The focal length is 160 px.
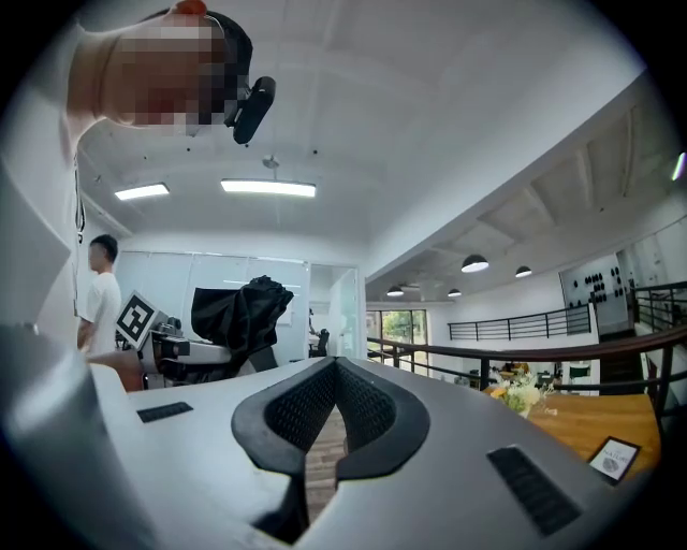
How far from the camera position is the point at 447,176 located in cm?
130.7

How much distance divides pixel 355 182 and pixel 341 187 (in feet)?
0.892

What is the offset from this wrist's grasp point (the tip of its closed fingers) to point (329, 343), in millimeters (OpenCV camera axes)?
(-373, 1891, 4304)

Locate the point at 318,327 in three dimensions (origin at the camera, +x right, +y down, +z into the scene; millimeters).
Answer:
(-700, 1513, 4559)

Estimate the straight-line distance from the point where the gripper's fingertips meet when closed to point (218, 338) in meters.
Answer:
0.197

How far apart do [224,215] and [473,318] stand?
882.0 cm

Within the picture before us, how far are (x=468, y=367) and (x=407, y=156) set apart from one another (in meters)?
8.773

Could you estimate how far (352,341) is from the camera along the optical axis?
9.710 feet

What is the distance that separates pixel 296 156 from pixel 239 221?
1625 mm

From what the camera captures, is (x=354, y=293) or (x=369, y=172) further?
(x=354, y=293)

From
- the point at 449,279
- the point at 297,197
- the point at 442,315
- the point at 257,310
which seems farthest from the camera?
the point at 442,315

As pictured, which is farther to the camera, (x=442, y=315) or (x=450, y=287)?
(x=442, y=315)

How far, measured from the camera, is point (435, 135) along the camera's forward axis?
138.2 cm

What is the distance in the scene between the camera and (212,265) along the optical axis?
241.2 cm

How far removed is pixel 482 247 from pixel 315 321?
5.675 metres

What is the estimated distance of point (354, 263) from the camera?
309.3 cm

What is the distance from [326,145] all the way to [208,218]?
2610 mm

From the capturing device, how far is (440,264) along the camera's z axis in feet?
17.568

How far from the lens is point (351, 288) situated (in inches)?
124.87

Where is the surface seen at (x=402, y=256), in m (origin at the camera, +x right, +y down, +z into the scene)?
(0.802, -0.255, 2.094)

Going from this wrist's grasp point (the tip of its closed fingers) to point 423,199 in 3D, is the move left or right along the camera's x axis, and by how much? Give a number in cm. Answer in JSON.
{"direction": "right", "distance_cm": 95.1}

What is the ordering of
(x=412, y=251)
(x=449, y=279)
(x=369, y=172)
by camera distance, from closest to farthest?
1. (x=412, y=251)
2. (x=369, y=172)
3. (x=449, y=279)

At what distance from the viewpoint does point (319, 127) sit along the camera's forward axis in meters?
1.737

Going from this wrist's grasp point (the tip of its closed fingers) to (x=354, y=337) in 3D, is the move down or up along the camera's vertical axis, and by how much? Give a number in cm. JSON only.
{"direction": "down", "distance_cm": 111.1}

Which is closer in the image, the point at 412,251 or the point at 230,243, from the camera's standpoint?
the point at 412,251

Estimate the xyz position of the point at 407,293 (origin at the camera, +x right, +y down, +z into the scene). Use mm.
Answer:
(2284, 657, 5439)

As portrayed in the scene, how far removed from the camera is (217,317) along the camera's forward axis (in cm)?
19.4
